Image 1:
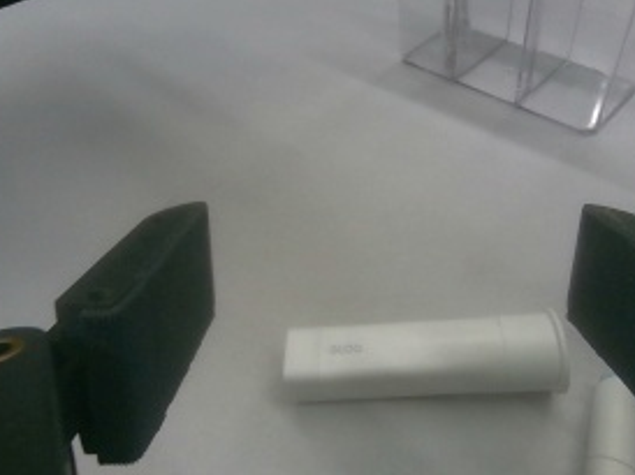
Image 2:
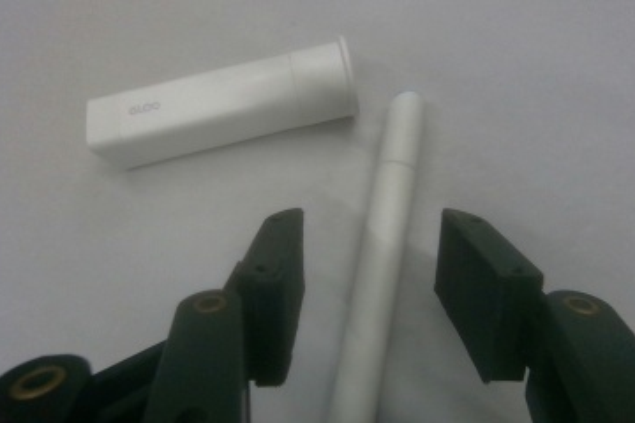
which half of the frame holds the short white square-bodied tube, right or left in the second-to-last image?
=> Right
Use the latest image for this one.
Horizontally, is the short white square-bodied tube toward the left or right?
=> Left
